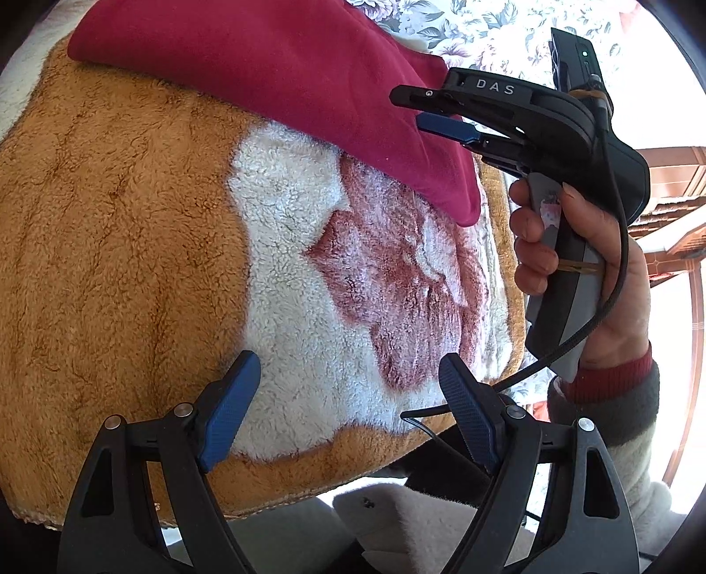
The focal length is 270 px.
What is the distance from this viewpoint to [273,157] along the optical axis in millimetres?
136

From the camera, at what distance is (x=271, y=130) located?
0.13 m

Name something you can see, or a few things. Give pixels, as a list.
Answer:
- red slab (264, 79)
- fleece blanket (132, 243)
